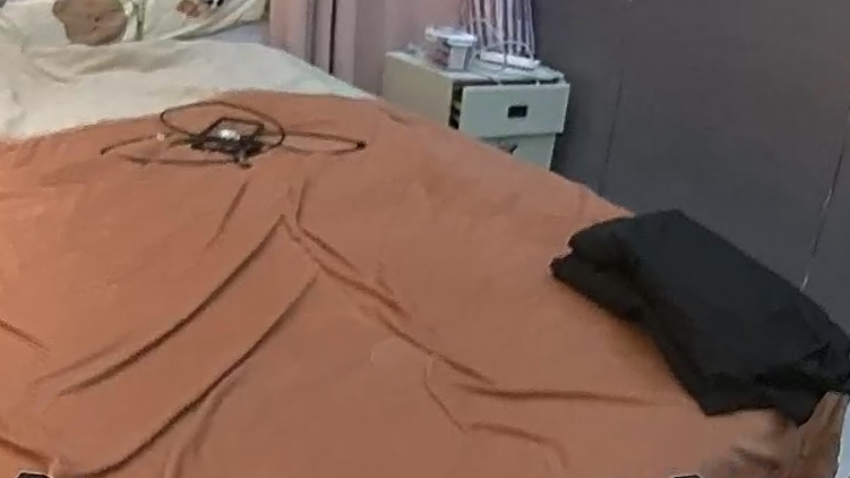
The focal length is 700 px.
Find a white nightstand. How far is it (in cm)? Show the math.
Pixel: (513, 110)
Endpoints: (386, 59), (564, 123)
Apparent span = √((564 − 386)² + (123 − 59)²) = 189 px
Real span ≈ 52.5 cm
Depth = focal length × real span ÷ apparent span = 700 × 52.5 ÷ 189 = 194.4 cm
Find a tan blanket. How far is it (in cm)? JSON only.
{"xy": [311, 391], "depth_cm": 54.2}
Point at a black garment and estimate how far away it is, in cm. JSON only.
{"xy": [739, 335], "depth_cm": 55.8}
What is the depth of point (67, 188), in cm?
84.1
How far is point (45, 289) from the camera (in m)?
0.655
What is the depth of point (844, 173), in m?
1.201
